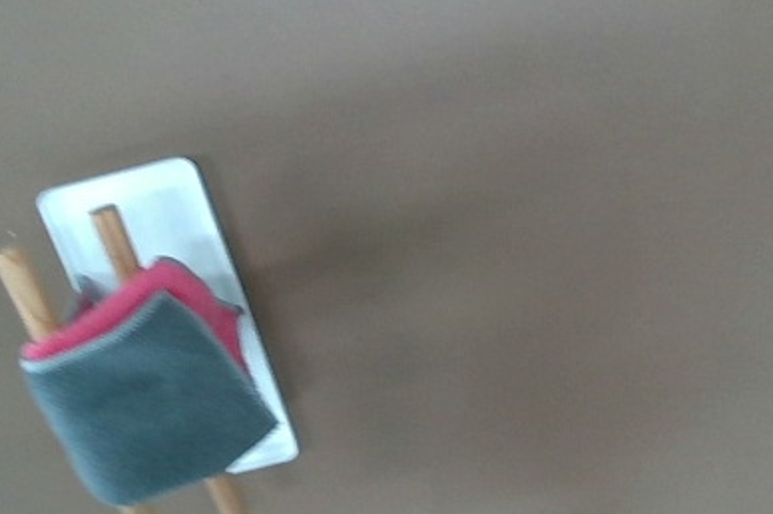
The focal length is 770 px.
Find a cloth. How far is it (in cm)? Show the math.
Location: (152, 407)
Edge pixels: (62, 444), (233, 358)
Apparent size = √((233 - 62)² + (444 - 358)²) = 191 px
True size ≈ 9.9 cm
Depth = focal length · true size / apparent size = 770 · 9.9 / 191 = 39.9 cm
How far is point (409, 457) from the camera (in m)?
0.591
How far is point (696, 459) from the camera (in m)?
0.608
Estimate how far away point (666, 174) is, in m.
0.522
